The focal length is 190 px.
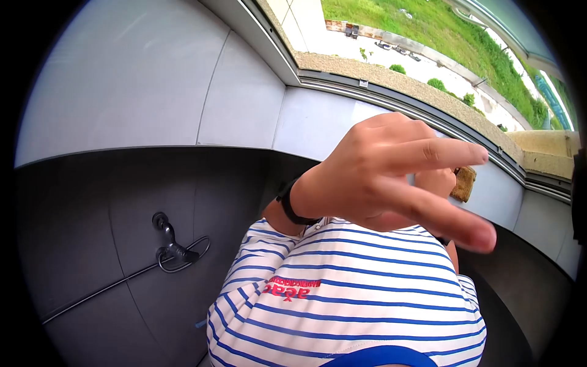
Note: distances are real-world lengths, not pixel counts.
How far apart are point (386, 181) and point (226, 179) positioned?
0.908 metres

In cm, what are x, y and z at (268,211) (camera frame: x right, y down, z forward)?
(-5.3, 2.5, 31.4)

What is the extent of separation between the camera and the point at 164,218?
20.60 inches

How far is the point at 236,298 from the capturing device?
184mm

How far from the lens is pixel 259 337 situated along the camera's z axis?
0.140 meters

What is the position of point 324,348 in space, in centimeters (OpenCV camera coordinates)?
(2.2, 13.2, 12.3)

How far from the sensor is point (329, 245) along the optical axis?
216mm

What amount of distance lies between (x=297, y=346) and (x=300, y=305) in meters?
0.043

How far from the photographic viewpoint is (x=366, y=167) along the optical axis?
117 mm

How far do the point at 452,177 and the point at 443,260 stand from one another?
0.583ft

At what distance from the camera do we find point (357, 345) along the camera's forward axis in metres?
0.119

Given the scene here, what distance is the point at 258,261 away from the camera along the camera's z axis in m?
0.233

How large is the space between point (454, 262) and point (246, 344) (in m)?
0.427

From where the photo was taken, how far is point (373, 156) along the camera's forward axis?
0.114 meters

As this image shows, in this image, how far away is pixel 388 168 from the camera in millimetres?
105

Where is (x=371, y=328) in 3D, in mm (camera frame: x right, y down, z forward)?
(66, 120, 131)
